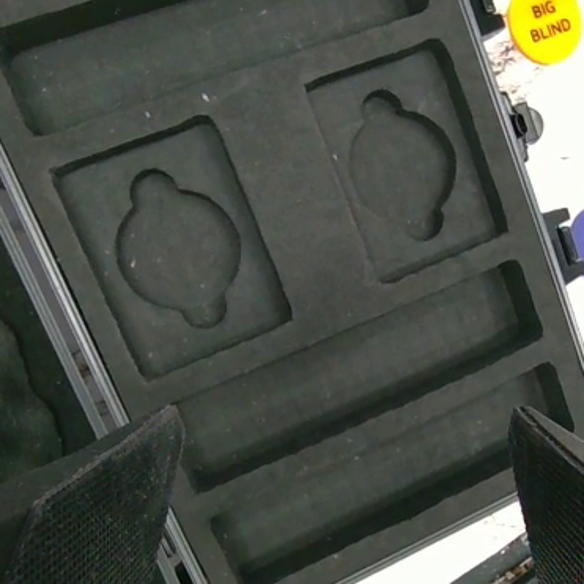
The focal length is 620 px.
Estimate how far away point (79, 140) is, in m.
0.237
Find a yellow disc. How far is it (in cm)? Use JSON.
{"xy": [543, 14], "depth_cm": 35.7}
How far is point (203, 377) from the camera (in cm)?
25.6
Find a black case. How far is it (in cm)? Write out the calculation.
Location: (246, 167)
Endpoints: (35, 305), (528, 109)
Apparent size = sqrt((528 - 35)^2 + (305 - 109)^2) = 531 px
Actual size: about 22.7 cm
Distance = focal length * actual size / apparent size = 620 * 22.7 / 531 = 26.5 cm
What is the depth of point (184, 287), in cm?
26.8
